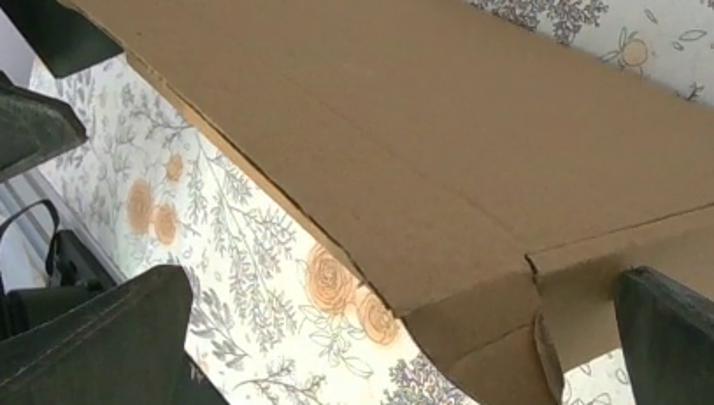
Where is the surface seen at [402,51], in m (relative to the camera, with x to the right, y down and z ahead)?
(0.015, -0.049, 0.247)

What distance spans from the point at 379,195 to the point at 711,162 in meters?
0.101

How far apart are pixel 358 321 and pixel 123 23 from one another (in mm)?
199

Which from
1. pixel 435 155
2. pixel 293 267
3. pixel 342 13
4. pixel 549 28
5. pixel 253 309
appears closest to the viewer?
pixel 435 155

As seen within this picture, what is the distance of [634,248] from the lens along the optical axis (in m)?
0.150

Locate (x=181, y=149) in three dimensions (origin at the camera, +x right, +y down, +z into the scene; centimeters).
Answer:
(-11.5, -3.5, 51.1)

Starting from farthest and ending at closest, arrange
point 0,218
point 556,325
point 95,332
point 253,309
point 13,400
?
1. point 0,218
2. point 253,309
3. point 556,325
4. point 95,332
5. point 13,400

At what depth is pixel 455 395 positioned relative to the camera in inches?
13.02

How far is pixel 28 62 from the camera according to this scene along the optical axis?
30.22 inches

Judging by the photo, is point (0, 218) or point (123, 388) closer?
point (123, 388)

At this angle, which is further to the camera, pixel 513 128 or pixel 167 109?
pixel 167 109

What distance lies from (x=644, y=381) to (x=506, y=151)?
71mm

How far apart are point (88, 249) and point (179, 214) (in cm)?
14.3

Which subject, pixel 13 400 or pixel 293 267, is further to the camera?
pixel 293 267

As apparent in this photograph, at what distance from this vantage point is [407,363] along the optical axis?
0.353 m

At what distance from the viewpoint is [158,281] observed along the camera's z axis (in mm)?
136

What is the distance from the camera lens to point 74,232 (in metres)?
0.638

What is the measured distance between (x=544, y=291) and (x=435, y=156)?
0.161 feet

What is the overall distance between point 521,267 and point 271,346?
1.025ft

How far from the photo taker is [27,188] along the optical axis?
72.2cm

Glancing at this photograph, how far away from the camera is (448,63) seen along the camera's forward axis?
24.2cm

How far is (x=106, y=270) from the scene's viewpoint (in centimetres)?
59.1

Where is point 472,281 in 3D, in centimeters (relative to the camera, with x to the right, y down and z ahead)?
(2.0, 1.4, 13.2)
